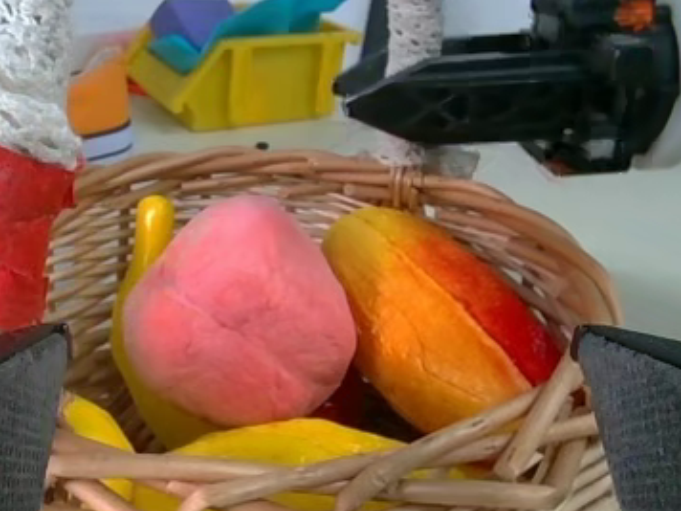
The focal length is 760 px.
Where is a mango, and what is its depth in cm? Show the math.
Position in the image: (452, 343)
Opposite edges: (359, 370), (484, 263)
Apparent size = √((484 − 359)² + (370 − 263)²) = 165 px
Physical size ≈ 5.0 cm
Depth = focal length × physical size / apparent size = 760 × 5.0 / 165 = 23.0 cm
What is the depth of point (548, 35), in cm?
24.4
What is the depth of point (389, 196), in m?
0.28
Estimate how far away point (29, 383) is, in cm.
9.0
